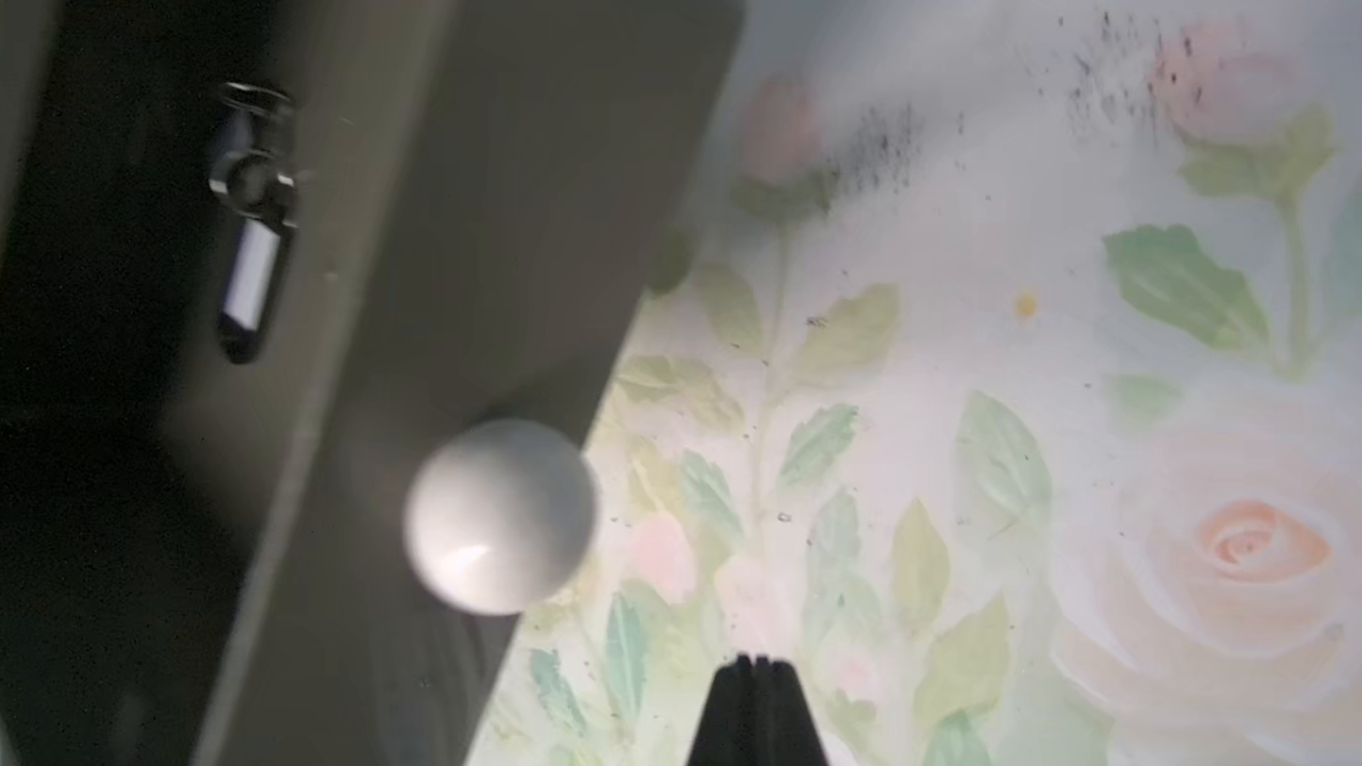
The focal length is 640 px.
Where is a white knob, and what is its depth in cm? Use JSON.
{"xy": [500, 514], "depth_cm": 9.3}
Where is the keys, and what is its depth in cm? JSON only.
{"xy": [253, 231], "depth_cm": 16.9}
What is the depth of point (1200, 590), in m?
0.199
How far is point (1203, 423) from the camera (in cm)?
20.1
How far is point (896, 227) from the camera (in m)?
0.253
